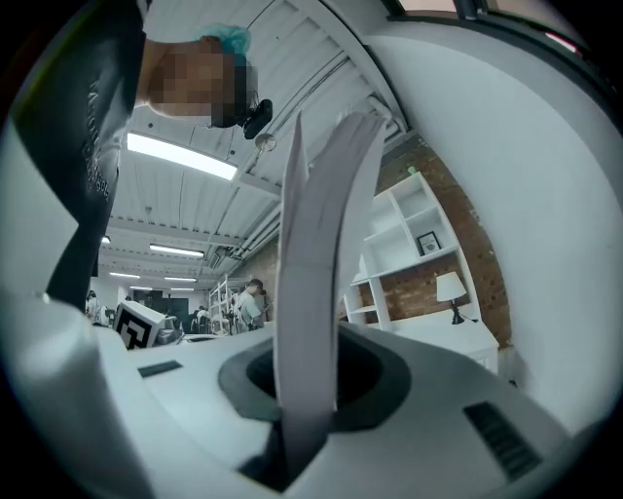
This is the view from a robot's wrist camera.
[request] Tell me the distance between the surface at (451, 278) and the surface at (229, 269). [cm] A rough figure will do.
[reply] Roughly 497 cm in a straight line.
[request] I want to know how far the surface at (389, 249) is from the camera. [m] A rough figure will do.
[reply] Estimated at 1.30 m.
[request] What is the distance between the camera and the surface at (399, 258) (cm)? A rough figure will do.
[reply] Depth: 122 cm.
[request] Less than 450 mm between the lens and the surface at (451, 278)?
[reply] no
